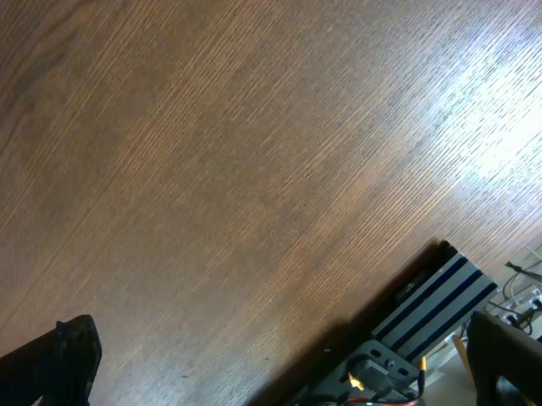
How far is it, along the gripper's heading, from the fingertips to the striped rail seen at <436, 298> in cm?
17.0
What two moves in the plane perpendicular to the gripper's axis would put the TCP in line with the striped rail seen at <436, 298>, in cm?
13.3 right, 12.7 down
